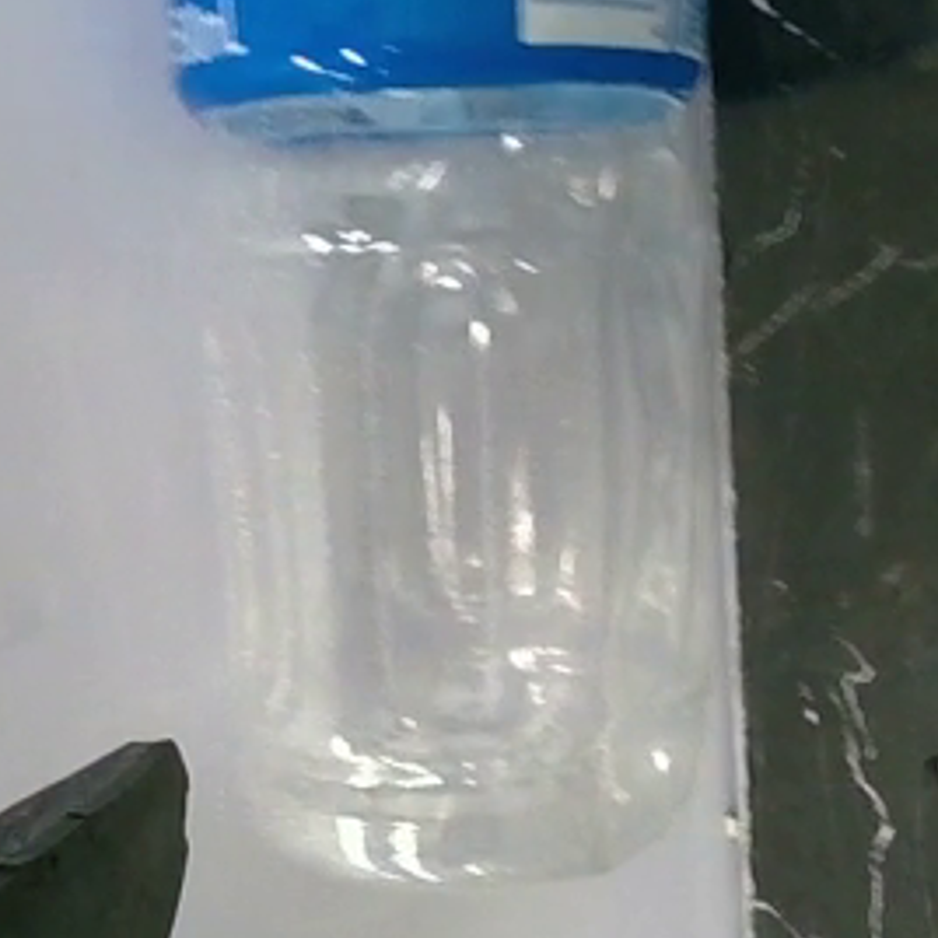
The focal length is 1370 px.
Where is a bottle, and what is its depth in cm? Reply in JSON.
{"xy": [439, 5], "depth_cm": 14.4}
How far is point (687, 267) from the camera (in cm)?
18.8
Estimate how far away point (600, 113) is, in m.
0.166
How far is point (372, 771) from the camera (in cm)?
21.7
